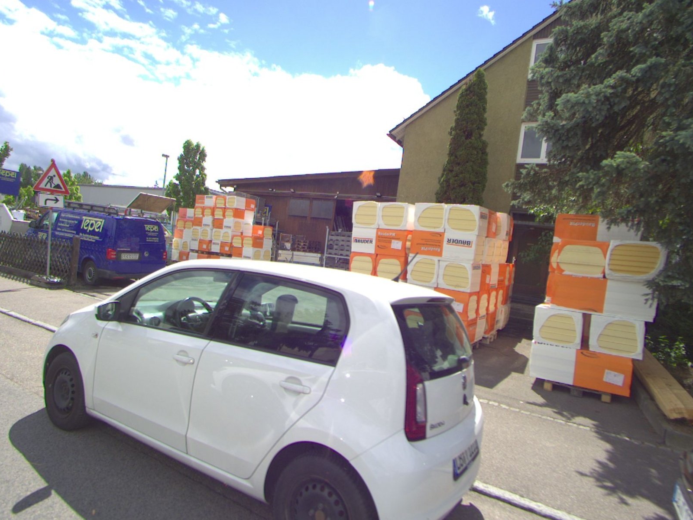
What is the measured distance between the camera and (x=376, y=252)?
27.5 feet

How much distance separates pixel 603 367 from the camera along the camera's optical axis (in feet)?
18.7

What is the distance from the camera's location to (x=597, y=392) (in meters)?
5.69

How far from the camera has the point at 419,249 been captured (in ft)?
26.0

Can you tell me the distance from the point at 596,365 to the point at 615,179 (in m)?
2.61

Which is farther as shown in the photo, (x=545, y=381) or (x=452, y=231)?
(x=452, y=231)

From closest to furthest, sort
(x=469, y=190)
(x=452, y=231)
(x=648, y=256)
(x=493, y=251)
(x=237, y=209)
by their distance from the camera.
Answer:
(x=648, y=256) < (x=452, y=231) < (x=493, y=251) < (x=469, y=190) < (x=237, y=209)

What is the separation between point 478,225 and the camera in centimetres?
736

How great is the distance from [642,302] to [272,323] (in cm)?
473

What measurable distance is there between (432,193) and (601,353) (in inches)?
411

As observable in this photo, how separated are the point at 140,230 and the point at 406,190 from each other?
9167mm

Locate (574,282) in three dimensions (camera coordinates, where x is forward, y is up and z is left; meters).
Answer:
(5.90, -0.30, -3.12)

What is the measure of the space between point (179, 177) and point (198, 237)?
68.7 ft

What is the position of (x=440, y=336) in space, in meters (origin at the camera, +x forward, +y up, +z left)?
(3.16, -0.54, -0.69)

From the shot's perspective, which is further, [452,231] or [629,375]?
[452,231]

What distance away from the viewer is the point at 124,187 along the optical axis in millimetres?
70155

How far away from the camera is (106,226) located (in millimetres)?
11238

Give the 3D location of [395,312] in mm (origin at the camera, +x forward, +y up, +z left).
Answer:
(2168, -254, -245)

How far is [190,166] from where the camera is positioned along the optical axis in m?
38.1

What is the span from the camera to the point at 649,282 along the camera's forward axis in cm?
520

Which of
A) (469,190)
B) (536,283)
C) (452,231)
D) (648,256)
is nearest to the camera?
(648,256)

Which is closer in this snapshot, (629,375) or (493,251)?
(629,375)

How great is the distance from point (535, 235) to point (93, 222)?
13.3 meters
